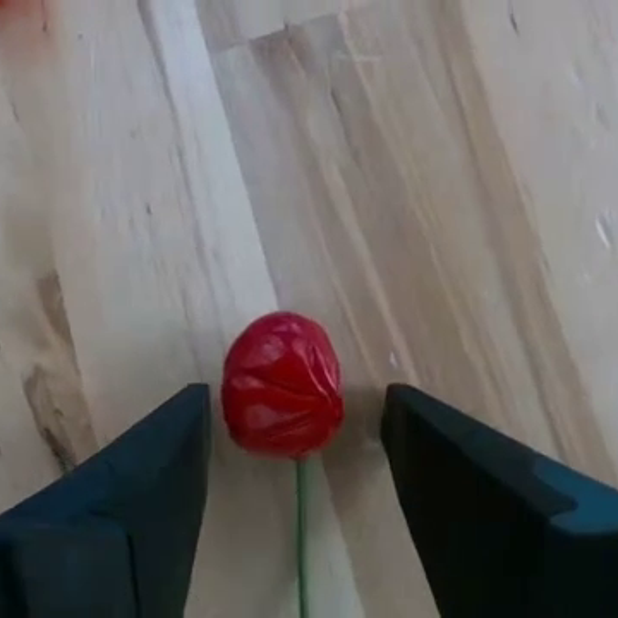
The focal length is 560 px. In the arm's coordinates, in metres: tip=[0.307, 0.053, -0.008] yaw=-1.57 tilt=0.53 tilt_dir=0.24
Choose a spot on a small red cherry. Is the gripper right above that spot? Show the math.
Small red cherry: pixel (282, 381)
Spot straight below the gripper: (304, 407)
Offset right in the image ≈ -0.003 m
Offset up in the image ≈ 0.005 m
Image right, in the arm's axes = (cos(yaw), sin(yaw)) = (cos(-1.57), sin(-1.57)) = (0.001, -1.000)
Image up, in the arm's axes = (-sin(yaw), cos(yaw)) = (1.000, 0.001)
Move = offset right × image right + offset up × image up = -0.003 × (0.001, -1.000) + 0.005 × (1.000, 0.001) = (0.005, 0.003) m
New position = tip + move = (0.307, 0.053) + (0.005, 0.003) = (0.312, 0.056) m
Length of the move = √(0.005² + 0.003²) = 0.006 m
Lined up (within 0.02 m)? 0.006 < 0.02, so yes
